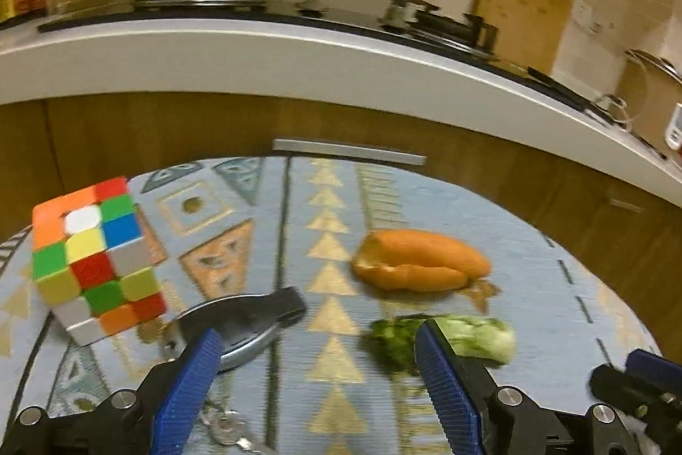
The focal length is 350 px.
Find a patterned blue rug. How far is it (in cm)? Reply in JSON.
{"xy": [336, 432], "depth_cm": 13.9}
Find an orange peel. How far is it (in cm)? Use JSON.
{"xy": [419, 261], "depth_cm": 19.3}
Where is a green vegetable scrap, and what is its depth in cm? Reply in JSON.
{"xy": [466, 345], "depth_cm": 16.5}
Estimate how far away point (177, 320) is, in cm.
15.5
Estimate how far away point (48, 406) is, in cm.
11.5
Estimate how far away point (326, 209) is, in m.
0.25
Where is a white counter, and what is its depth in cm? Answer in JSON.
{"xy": [263, 58], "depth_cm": 23.5}
